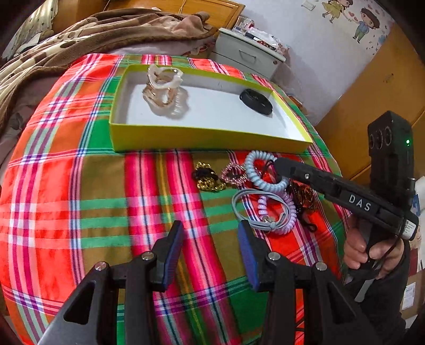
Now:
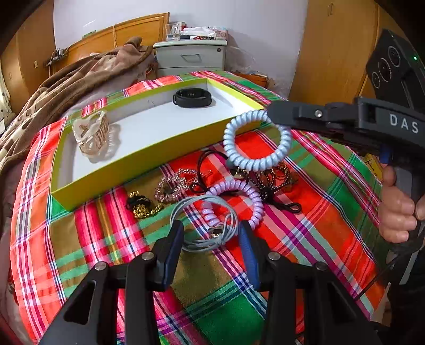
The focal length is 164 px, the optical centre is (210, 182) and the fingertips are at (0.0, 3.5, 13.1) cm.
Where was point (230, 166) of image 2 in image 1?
[280, 177]
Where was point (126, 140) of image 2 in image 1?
[194, 109]
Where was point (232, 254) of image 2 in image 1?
[270, 243]
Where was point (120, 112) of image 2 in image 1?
[189, 79]
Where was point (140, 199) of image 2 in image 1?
[212, 173]
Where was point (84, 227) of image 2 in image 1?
[136, 176]
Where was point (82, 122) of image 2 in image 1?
[156, 69]
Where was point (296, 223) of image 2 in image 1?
[309, 240]
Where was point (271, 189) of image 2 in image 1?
[303, 208]
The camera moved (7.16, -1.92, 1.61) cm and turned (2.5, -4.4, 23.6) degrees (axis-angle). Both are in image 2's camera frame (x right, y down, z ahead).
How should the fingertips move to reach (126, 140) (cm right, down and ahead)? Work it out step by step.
Same point in image 1: (194, 109)
Lens distortion: too large to triangulate
Estimated depth ≈ 19.4 cm
Right of the camera ≈ -11.3 cm
Down from the camera ≈ -5.7 cm
From the fingertips = (right, down, depth) - fingertips = (-11.3, -5.7, 19.4) - (0.0, 3.5, 13.1) = (-11.3, -9.2, 6.3) cm
Would the fingertips close on that exact spot? no
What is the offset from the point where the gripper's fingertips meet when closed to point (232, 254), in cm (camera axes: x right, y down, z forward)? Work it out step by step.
Same point in image 1: (270, 243)
Lens distortion: too large to triangulate
Estimated depth ≈ 11.8 cm
Right of the camera ≈ 1.7 cm
Down from the camera ≈ 5.6 cm
From the fingertips = (right, down, depth) - fingertips = (1.7, 5.6, 11.8) - (0.0, 3.5, 13.1) = (1.7, 2.1, -1.3) cm
Would the fingertips close on that exact spot? maybe
